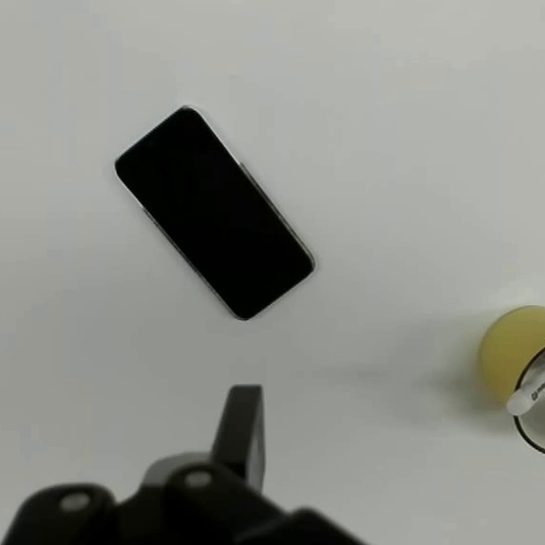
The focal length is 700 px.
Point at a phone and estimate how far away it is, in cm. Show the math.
Position in the image: (203, 200)
Edge pixels: (148, 132), (280, 295)
Size in the image = sqrt((280 - 148)^2 + (295 - 132)^2) = 210 px
Real size ≈ 14.6 cm
Distance = focal length * real size / size in the image = 700 * 14.6 / 210 = 48.7 cm
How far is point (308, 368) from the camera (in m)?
0.549
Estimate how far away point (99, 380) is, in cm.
53.0
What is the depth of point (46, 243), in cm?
49.1
